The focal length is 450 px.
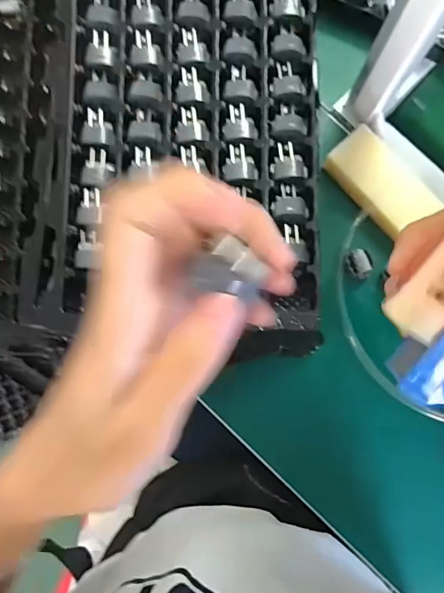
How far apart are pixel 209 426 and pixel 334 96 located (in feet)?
1.176

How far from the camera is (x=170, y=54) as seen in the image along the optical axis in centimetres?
35.6

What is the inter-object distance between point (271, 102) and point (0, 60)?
0.900 ft

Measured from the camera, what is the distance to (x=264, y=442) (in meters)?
0.443

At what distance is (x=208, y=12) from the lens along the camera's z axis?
36.3cm

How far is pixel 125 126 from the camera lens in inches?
13.87

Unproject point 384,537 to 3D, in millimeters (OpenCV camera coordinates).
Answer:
(150, 223, 400)

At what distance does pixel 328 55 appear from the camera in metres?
0.457

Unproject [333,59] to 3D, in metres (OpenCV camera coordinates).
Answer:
(0.113, -0.239, 0.456)

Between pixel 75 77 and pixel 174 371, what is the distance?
297mm

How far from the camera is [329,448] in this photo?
0.435 metres

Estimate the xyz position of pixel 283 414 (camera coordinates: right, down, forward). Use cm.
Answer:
(6.3, 12.0, 44.8)

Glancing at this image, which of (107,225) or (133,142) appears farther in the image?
(133,142)

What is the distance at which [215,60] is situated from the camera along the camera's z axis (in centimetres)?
35.3

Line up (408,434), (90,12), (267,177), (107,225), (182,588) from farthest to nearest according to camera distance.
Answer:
1. (408,434)
2. (90,12)
3. (267,177)
4. (182,588)
5. (107,225)

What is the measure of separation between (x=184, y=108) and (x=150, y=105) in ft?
0.096

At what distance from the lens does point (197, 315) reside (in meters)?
0.150

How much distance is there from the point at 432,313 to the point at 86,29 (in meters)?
0.342

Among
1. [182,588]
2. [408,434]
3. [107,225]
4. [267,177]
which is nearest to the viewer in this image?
[107,225]

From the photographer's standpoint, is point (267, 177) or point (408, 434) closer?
point (267, 177)

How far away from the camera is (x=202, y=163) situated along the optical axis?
1.151ft

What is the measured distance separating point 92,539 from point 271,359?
0.261m

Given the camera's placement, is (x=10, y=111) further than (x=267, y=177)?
Yes
